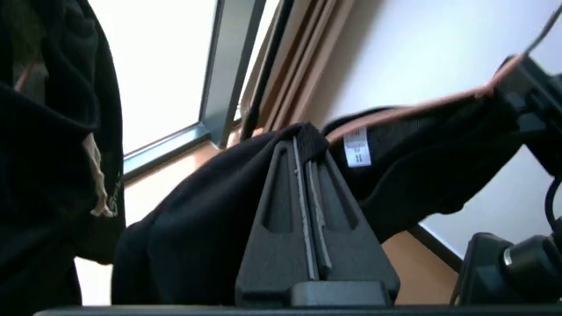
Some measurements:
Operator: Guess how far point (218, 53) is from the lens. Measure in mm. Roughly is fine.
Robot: 1264
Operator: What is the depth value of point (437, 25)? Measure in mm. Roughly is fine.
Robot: 1086
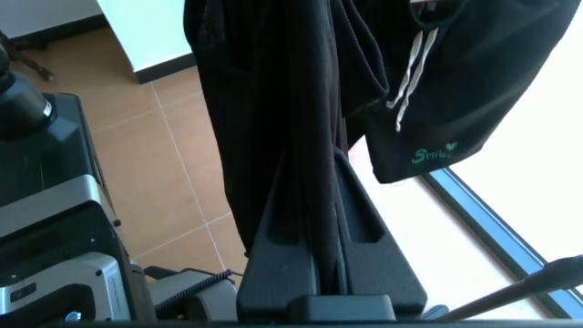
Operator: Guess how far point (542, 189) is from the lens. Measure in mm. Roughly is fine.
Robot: 1112
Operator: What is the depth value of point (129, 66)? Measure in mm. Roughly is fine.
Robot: 1783
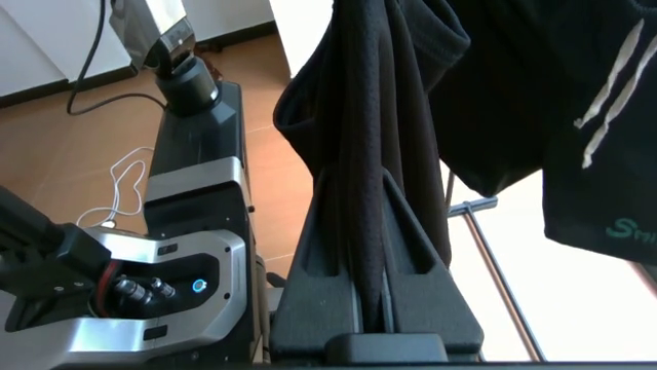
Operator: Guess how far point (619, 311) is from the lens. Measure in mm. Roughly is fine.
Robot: 950
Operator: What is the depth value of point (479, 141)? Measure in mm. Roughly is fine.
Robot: 570
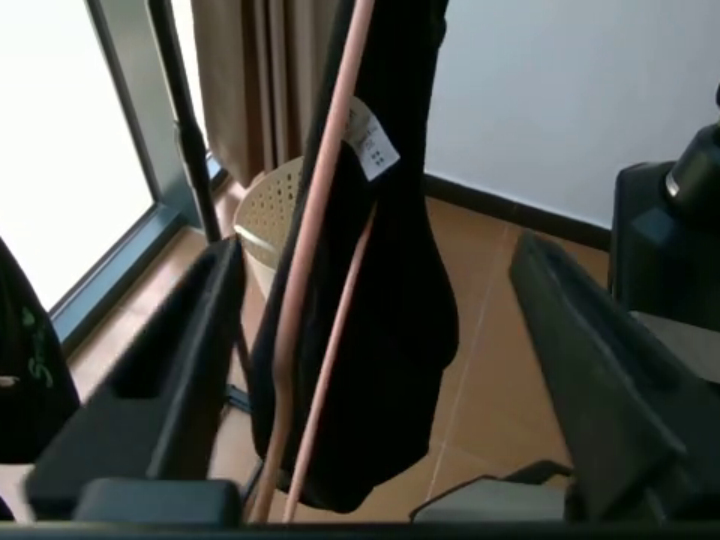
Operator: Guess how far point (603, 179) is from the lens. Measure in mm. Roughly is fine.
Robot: 1420
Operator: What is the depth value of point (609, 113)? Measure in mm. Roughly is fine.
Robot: 1274
